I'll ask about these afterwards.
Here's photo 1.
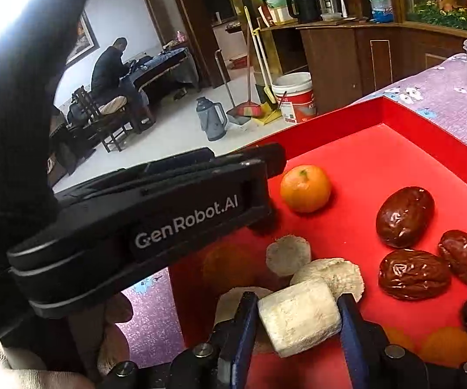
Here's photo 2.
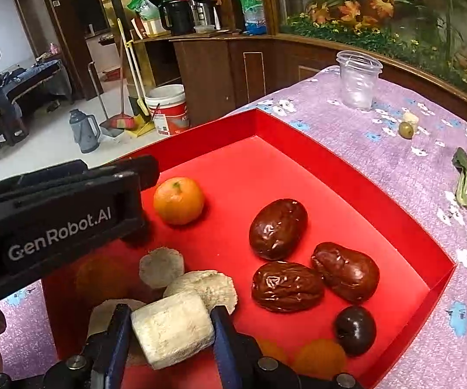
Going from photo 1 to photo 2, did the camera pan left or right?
right
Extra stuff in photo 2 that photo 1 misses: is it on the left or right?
right
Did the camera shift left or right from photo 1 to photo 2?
right
